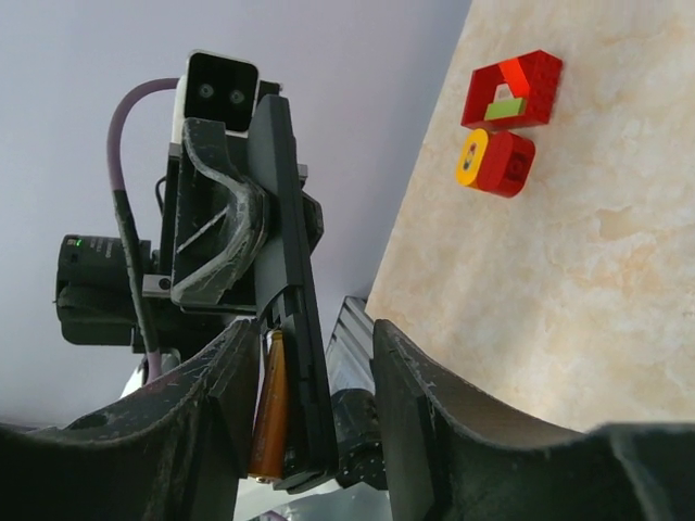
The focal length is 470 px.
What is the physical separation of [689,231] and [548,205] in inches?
5.04

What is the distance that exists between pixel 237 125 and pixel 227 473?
0.766 ft

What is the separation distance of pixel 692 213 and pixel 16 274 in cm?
72.0

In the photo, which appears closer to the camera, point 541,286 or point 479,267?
point 541,286

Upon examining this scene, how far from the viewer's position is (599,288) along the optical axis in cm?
39.7

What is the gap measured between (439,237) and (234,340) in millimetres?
505

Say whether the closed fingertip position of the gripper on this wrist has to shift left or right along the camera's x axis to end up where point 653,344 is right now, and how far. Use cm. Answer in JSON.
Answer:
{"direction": "right", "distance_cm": 23.5}

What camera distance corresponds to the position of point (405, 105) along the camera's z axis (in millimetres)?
703

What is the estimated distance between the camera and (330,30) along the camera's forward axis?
0.625 meters

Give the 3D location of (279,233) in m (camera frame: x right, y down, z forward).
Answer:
(-0.023, -0.009, 0.157)

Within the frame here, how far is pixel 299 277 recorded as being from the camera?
0.485 ft

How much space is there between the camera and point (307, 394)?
0.427ft

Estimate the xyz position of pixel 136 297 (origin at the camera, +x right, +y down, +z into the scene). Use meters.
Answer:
(-0.127, 0.023, 0.277)

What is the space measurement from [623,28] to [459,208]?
0.234 m

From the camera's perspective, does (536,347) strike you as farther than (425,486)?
Yes

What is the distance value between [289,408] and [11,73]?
1.912ft

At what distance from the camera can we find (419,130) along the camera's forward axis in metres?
0.726

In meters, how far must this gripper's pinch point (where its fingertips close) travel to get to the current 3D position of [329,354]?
0.670

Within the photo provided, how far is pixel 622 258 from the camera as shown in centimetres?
38.4

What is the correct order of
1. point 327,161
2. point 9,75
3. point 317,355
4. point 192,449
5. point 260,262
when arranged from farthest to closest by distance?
point 327,161 → point 9,75 → point 260,262 → point 317,355 → point 192,449

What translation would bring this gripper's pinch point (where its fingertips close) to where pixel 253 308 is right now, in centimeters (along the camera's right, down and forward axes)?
(-3.5, 0.2, 8.0)

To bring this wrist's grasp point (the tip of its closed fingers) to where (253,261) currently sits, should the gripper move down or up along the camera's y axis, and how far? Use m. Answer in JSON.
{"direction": "up", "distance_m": 0.021}

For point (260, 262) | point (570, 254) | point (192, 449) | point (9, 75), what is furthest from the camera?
point (9, 75)

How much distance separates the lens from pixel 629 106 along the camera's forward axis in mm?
401

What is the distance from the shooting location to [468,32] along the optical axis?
2.022ft

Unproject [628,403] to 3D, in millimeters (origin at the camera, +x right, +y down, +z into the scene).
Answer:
(211, 108, 360)
